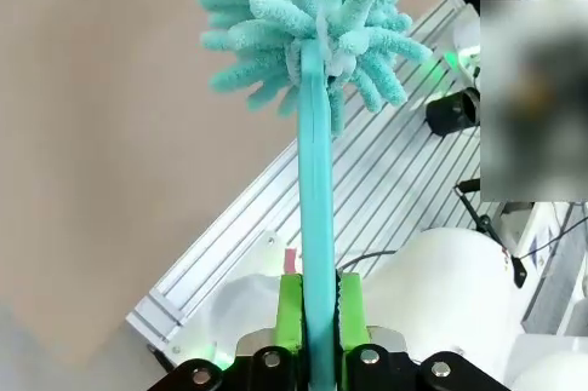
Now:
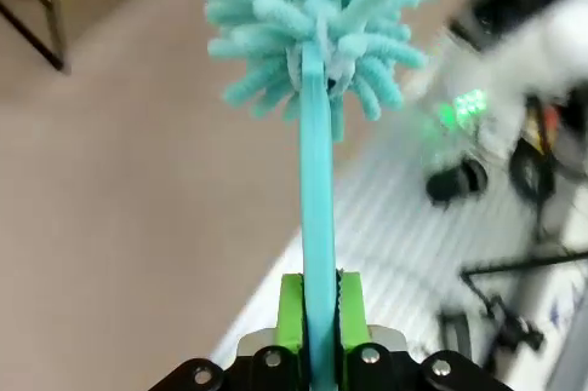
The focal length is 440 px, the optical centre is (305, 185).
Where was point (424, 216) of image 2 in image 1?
[424, 141]
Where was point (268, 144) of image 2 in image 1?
hidden
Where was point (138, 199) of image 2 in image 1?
[192, 30]
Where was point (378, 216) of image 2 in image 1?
[385, 125]
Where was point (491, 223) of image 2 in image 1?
[478, 160]
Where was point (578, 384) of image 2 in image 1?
[550, 327]
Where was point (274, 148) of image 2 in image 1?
hidden
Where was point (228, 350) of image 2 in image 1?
[235, 223]
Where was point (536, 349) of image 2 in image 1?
[518, 279]
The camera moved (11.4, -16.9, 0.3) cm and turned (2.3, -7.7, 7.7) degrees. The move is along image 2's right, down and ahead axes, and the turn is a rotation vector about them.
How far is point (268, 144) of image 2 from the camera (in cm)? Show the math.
Same point in image 1: hidden, so can't triangulate
Estimated depth: about 59.8 cm
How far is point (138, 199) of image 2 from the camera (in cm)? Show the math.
Same point in image 1: (192, 30)
Lens distortion: too large to triangulate
Estimated depth: about 51.4 cm
